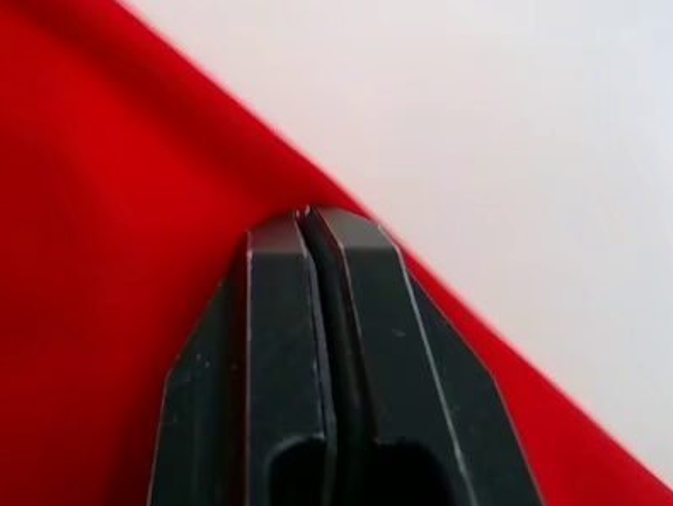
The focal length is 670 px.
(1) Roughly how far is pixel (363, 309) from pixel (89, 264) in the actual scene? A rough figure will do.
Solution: approx. 4 cm
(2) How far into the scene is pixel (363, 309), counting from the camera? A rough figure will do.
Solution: approx. 7 cm
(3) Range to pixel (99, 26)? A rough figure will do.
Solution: approx. 10 cm
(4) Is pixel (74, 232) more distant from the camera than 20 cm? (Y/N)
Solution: N
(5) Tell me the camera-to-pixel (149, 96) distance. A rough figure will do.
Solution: approx. 10 cm
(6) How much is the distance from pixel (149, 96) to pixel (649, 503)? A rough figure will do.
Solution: approx. 9 cm
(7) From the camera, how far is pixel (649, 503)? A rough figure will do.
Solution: approx. 10 cm
